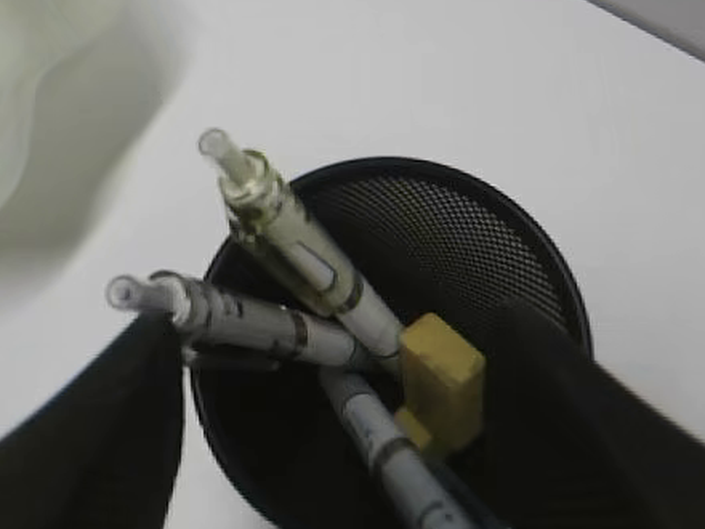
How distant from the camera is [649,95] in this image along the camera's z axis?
0.291 metres

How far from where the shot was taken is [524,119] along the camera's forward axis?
0.932ft

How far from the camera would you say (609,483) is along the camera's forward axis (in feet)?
0.257

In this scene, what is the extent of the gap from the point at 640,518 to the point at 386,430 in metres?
0.097

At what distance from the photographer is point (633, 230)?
277 millimetres

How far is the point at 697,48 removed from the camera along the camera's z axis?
0.295 metres

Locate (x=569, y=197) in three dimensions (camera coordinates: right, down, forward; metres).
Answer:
(0.077, -0.024, 0.278)

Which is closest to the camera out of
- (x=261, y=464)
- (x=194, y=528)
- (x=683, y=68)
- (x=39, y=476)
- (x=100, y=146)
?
(x=39, y=476)

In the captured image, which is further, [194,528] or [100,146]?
[100,146]

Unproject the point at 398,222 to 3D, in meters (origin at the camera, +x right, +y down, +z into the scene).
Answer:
(0.011, -0.010, 0.183)

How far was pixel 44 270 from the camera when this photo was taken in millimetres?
254

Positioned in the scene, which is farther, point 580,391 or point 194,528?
point 194,528

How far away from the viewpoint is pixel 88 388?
0.094m

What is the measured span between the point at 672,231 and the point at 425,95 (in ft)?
0.326

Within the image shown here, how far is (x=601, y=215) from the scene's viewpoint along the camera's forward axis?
277mm

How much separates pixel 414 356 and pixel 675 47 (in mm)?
192

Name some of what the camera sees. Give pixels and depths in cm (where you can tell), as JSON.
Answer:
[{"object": "yellow eraser", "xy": [443, 382]}, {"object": "pens", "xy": [294, 247], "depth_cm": 15.7}]

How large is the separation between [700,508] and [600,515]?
12 mm
